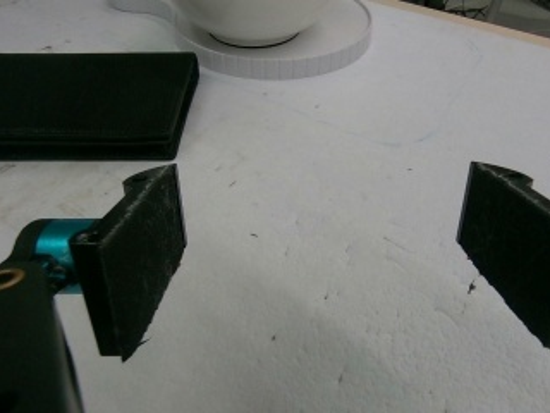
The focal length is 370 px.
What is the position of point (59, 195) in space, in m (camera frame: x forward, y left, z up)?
(0.199, 0.112, 0.006)

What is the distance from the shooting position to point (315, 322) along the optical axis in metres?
0.15

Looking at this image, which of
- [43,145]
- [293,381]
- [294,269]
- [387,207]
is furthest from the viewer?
[43,145]

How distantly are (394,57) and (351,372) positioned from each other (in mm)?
247

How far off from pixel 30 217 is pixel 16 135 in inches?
2.08

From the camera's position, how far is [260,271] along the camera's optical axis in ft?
0.55

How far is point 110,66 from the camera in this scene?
248 millimetres

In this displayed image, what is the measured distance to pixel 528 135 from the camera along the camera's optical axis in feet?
0.74

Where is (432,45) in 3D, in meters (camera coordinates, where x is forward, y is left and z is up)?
(0.306, -0.132, 0.135)

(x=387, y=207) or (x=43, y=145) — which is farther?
(x=43, y=145)

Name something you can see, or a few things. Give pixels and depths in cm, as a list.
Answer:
- case (57,104): 22.5 cm

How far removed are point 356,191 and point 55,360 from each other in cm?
16.6

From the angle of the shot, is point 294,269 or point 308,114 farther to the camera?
point 308,114

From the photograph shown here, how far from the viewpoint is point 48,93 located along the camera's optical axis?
0.23 meters

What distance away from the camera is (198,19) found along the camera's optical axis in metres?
0.25

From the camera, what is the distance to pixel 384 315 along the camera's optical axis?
5.93 inches

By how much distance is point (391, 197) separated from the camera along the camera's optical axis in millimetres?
194

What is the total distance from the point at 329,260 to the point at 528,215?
9.7cm
